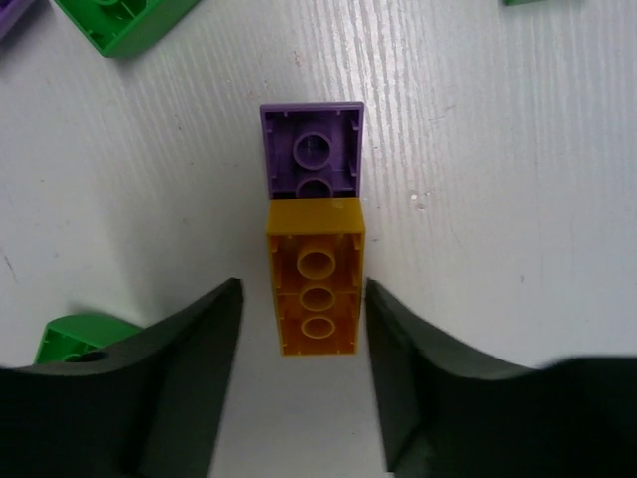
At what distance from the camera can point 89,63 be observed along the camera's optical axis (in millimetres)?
146

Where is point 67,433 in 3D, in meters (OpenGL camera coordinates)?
(-0.035, -0.026, -0.054)

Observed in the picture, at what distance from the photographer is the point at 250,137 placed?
0.507 ft

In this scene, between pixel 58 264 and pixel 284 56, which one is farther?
pixel 58 264

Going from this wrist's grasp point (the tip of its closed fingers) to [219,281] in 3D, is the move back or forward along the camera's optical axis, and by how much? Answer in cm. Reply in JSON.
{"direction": "forward", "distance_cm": 2.2}

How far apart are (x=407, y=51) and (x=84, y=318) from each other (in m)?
0.171

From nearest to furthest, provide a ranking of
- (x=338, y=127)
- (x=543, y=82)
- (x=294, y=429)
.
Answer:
1. (x=338, y=127)
2. (x=543, y=82)
3. (x=294, y=429)

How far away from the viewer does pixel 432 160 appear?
0.518ft

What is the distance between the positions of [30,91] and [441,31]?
15.8 centimetres

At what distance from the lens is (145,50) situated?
0.145 metres

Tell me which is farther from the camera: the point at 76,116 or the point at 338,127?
the point at 76,116

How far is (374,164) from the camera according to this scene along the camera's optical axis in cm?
15.8

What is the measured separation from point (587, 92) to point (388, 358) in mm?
134

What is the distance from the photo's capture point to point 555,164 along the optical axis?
15.9 cm

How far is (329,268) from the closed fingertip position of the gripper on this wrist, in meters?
0.022

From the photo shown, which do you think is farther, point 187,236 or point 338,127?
point 187,236

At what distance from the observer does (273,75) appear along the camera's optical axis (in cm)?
14.8

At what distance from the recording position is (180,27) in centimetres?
14.3

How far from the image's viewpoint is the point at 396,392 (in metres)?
0.093

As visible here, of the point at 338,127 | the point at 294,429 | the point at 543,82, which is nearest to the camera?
the point at 338,127

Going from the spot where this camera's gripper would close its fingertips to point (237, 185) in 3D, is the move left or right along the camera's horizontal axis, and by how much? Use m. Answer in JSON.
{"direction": "left", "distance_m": 0.027}

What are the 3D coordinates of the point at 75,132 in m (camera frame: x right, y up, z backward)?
(-0.097, 0.044, -0.153)

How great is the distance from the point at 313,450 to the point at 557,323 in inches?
5.30

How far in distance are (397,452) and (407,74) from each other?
129 mm

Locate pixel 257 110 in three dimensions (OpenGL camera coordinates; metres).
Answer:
(-0.024, 0.053, -0.152)

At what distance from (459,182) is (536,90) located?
4.5 cm

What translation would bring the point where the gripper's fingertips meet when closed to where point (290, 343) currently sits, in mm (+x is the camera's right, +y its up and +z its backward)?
(-5, -22, -5)
